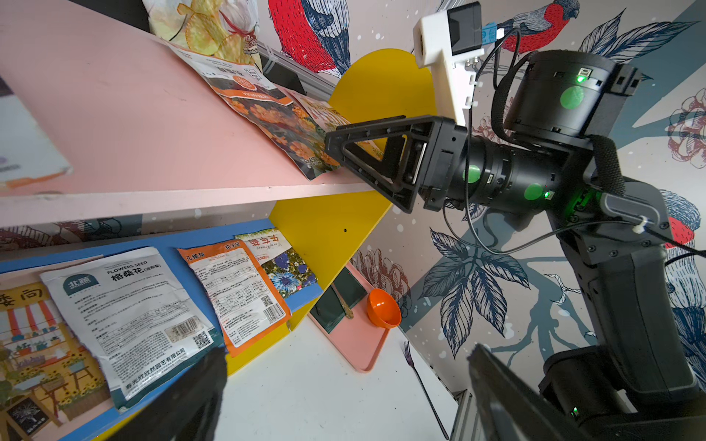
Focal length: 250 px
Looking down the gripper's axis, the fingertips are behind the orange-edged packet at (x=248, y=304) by 22.2 centimeters.
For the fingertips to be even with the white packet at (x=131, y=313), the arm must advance 14.2 centimeters.
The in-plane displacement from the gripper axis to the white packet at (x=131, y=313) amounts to 24.7 centimeters to the left and 13.2 centimeters down.
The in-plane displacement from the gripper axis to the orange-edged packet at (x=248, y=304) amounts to 15.4 centimeters to the left and 20.0 centimeters down.
